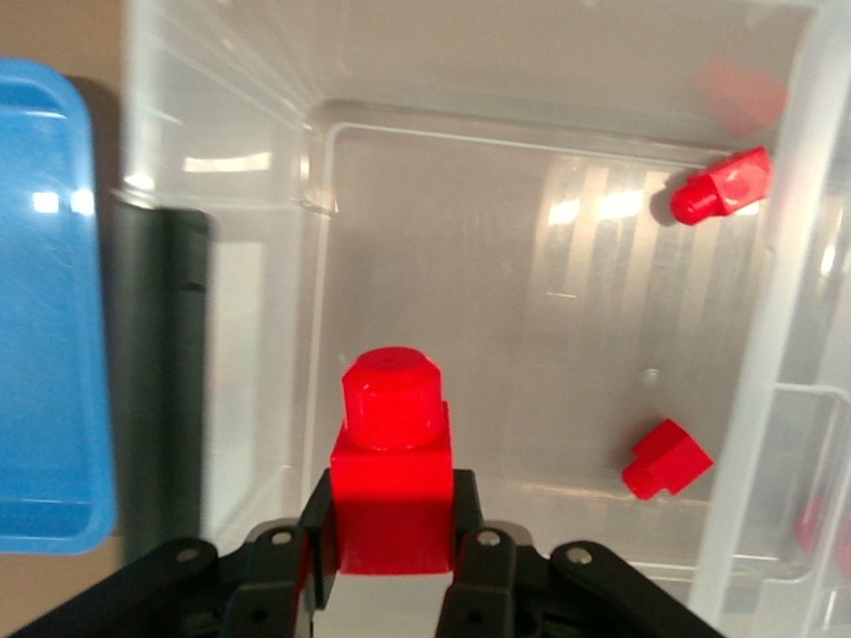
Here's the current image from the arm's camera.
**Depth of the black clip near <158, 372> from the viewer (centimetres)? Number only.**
19.5

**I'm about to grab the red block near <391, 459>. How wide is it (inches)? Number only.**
1.2

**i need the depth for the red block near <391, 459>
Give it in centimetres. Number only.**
13.2

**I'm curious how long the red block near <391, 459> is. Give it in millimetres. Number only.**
61

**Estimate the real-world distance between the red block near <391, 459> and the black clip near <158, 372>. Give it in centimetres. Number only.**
11.4

